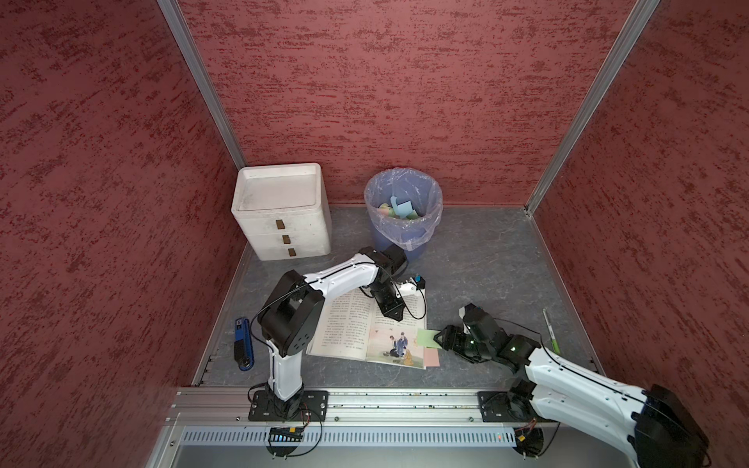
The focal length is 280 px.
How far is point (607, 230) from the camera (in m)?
0.85
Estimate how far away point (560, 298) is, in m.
0.97
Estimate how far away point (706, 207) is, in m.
0.59
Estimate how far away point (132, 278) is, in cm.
63.2
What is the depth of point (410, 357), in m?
0.82
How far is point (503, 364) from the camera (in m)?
0.61
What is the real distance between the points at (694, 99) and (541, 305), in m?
0.65
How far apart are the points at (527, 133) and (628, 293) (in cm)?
58.9
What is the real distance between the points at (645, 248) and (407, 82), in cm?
79.3
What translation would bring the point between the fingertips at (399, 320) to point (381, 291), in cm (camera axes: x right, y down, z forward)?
-5.4, -10.5, -9.5
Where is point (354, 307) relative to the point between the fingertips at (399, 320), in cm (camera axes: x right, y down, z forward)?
-14.2, -2.4, 5.7
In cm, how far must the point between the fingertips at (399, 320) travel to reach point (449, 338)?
15.6
